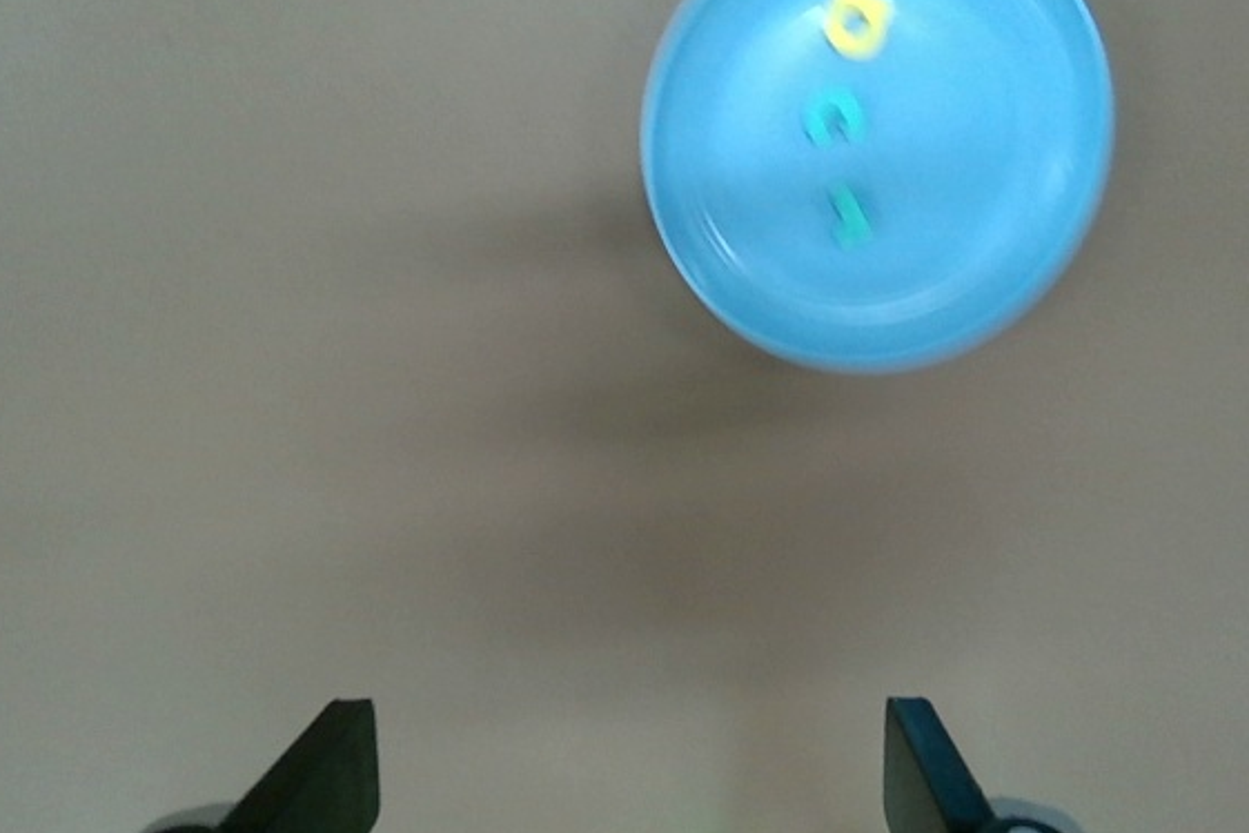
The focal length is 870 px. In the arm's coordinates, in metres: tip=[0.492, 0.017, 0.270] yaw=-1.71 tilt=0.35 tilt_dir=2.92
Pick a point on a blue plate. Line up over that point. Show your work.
Blue plate: pixel (876, 112)
Going straight down, the gripper lands at: (682, 277)
Offset right in the image ≈ 0.086 m
Offset up in the image ≈ 0.075 m
Image right, in the arm's axes = (cos(yaw), sin(yaw)) = (cos(-1.71), sin(-1.71)) = (-0.139, -0.990)
Image up, in the arm's axes = (-sin(yaw), cos(yaw)) = (0.990, -0.139)
Move = offset right × image right + offset up × image up = 0.086 × (-0.139, -0.990) + 0.075 × (0.990, -0.139) = (0.062, -0.096) m
New position = tip + move = (0.492, 0.017) + (0.062, -0.096) = (0.554, -0.079) m
Length of the move = √(0.062² + (-0.096)²) = 0.114 m
Lined up to begin with (within 0.02 m)? 0.114 ≥ 0.02, so no
